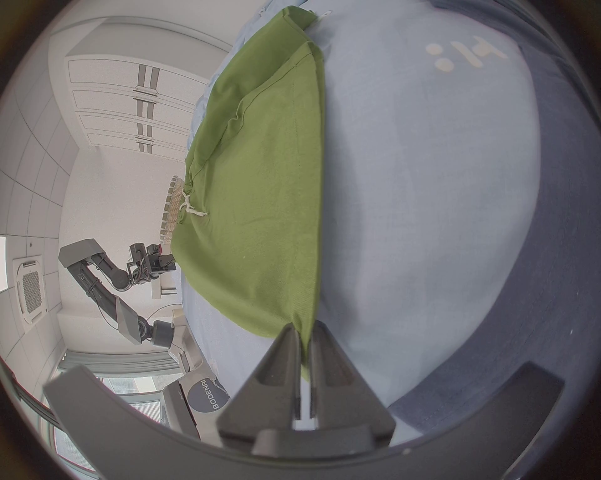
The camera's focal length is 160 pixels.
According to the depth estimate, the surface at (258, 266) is 12.2cm from the camera.
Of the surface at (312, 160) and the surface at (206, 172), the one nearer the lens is the surface at (312, 160).
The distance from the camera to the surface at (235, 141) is 18.5cm.
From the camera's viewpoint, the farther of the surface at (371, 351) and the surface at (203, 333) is the surface at (203, 333).
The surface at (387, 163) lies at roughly 6.3cm from the camera.
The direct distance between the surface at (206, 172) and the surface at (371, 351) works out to 32.1cm.
